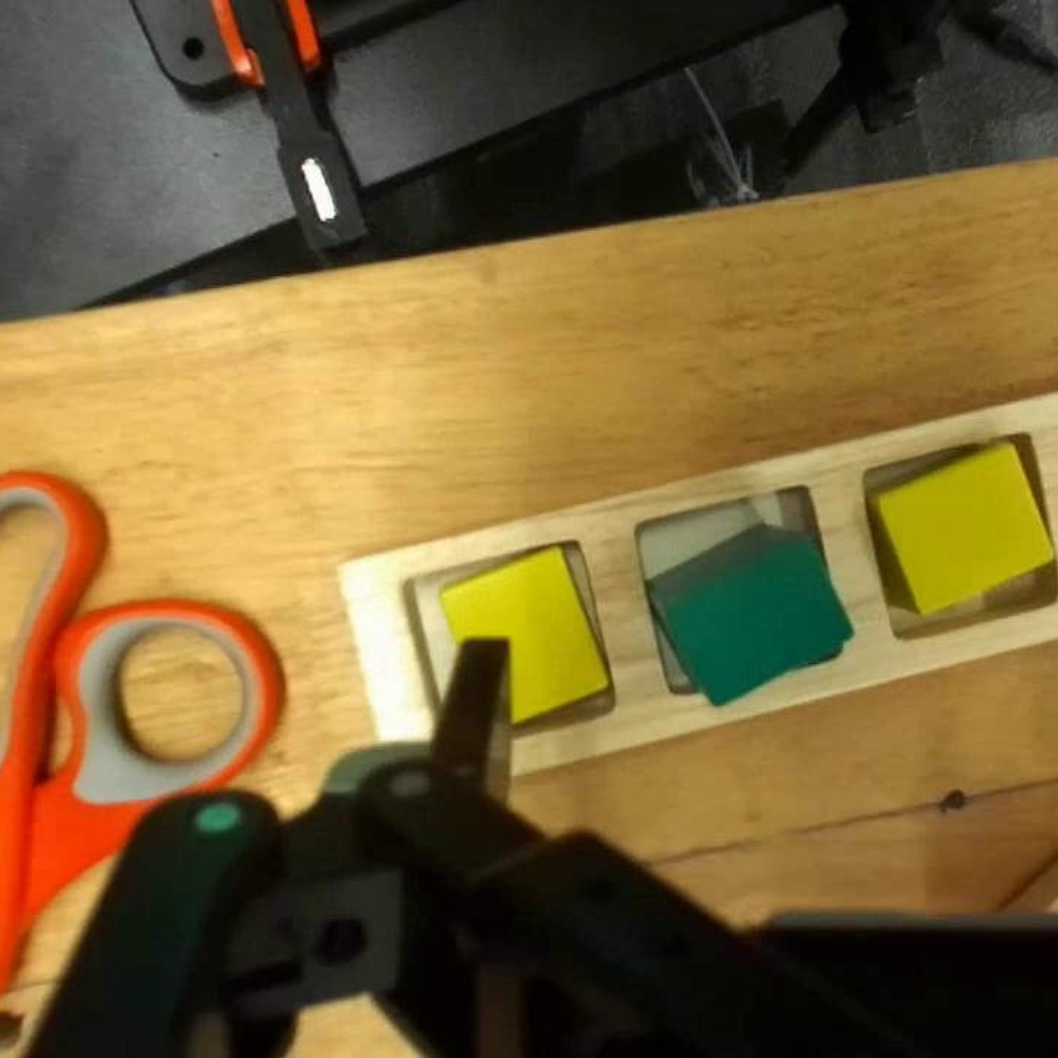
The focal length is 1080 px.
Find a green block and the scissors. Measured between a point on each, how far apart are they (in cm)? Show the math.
Green block: pixel (750, 612), depth ≈ 21.0 cm
Scissors: pixel (5, 832), depth ≈ 22.6 cm
Difference in the image plane ≈ 16.1 cm
Depth difference = 22.6 - 21.0 = 1.6 cm
Distance = √(difference in the image plane² + depth difference²) = √(16.1² + 1.6²) = 16.2 cm
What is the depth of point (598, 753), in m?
0.233
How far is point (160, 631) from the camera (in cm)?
23.5
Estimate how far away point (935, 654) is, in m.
0.236
